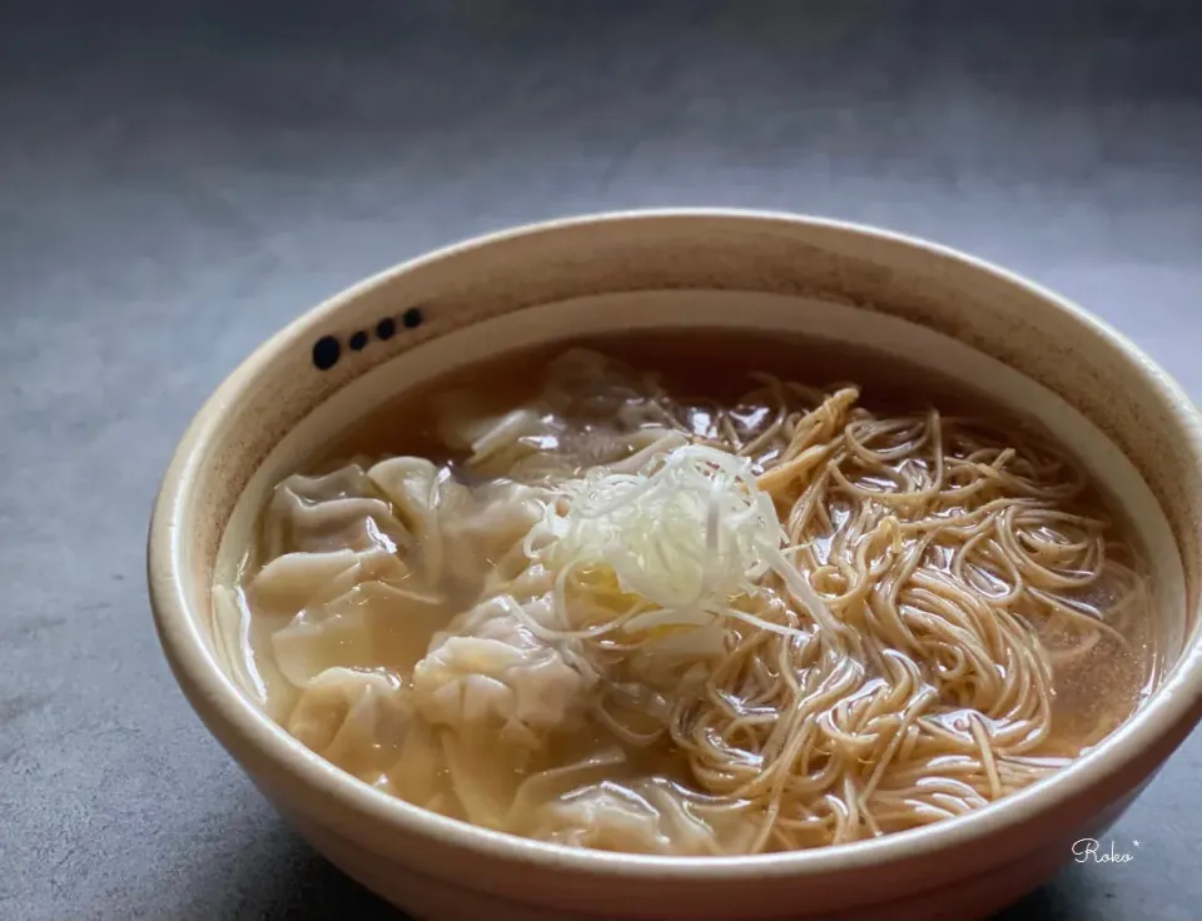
### distance from camera to the soup broth at pixel (696, 593)? A rough figure will do.
Roughly 37 centimeters from the viewpoint.

### Ranking the shredded ginger garnish at pixel (675, 538) and the spot at (855, 269) by distance from the camera, which comes out farther?
The spot at (855, 269), it's more distant.

### Find the distance between the soup broth at pixel (696, 593) and the spot at (169, 364). A rough figure will do.
Just about 20 centimeters.

### Hey, which is nearer the camera, the spot at (854, 423) or the spot at (169, 364)?
Closer: the spot at (854, 423)

### Is the separation between the spot at (312, 578) and the camera under 27 centimeters?
no

### I'd like to know the distance between the shredded ginger garnish at pixel (675, 538) and the spot at (855, 269). A rough figure will do.
Straight line: 9 centimeters.

